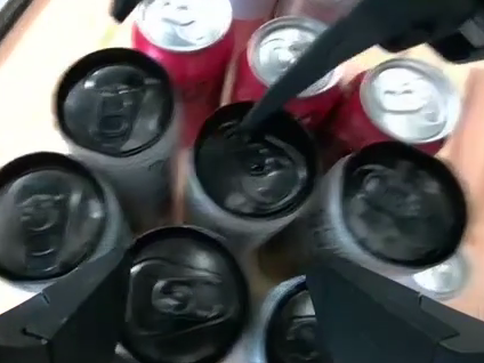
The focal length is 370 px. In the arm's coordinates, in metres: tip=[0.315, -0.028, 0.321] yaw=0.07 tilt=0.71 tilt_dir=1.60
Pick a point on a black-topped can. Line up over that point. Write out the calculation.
Black-topped can: pixel (182, 296)
Going straight down, the gripper lands at: (214, 281)
Error right in the picture ≈ -0.012 m
Error up in the picture ≈ -0.006 m
Picture right, in the arm's axes = (cos(yaw), sin(yaw)) = (cos(0.07), sin(0.07)) = (0.998, 0.070)
Picture up, in the arm's axes = (-sin(yaw), cos(yaw)) = (-0.070, 0.998)
Move = error right · picture right + error up · picture up = -0.012 · (0.998, 0.070) + (-0.006) · (-0.070, 0.998) = (-0.012, -0.007) m
Target = tip + move = (0.315, -0.028) + (-0.012, -0.007) = (0.303, -0.035) m
Length of the move = √((-0.012)² + (-0.007)²) = 0.014 m
Lined up before the move (within 0.02 m)? 0.014 < 0.02, so yes
